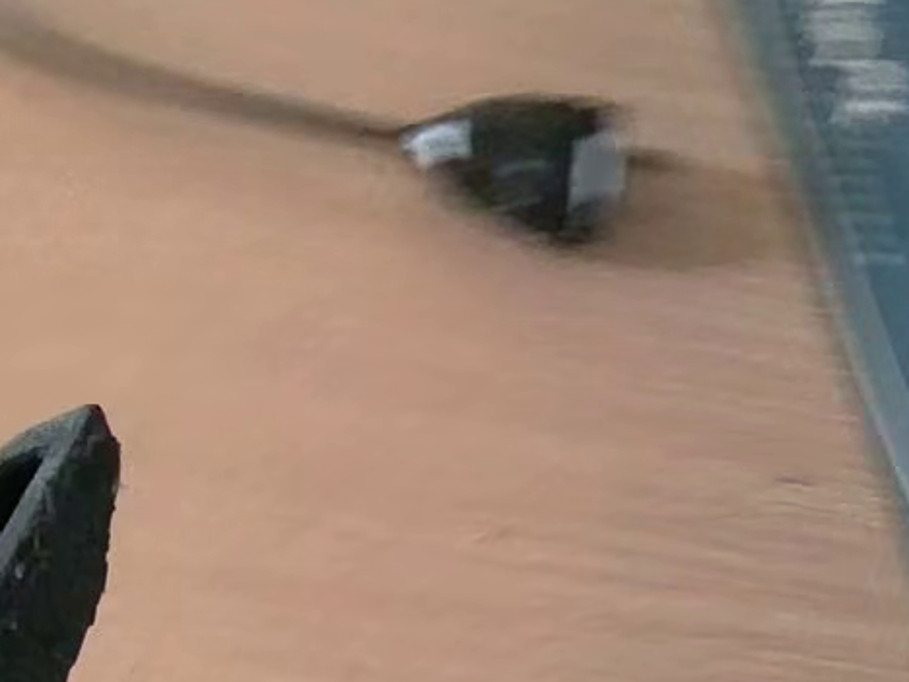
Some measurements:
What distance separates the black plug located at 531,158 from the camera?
27.5 centimetres
